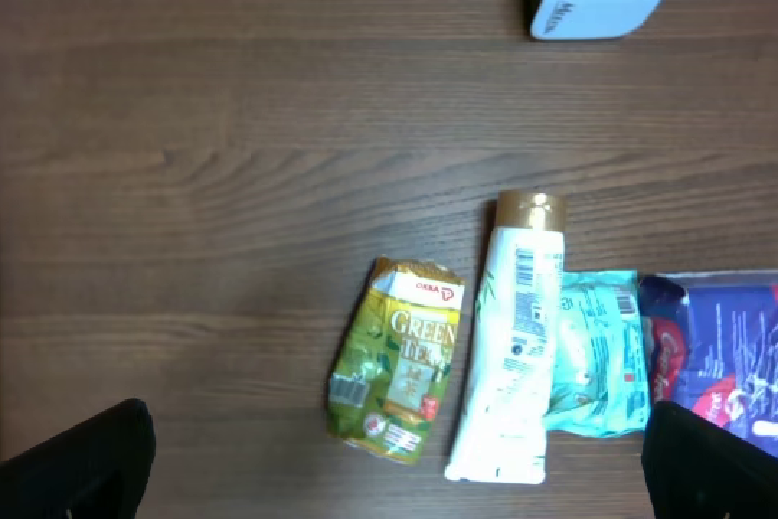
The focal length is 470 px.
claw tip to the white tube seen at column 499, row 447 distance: 27 centimetres.
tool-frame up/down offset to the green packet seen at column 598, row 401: Down: 16 centimetres.
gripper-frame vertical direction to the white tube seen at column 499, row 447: Down.
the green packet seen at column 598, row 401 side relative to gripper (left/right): Right.
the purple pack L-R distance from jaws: Right: 23 centimetres.
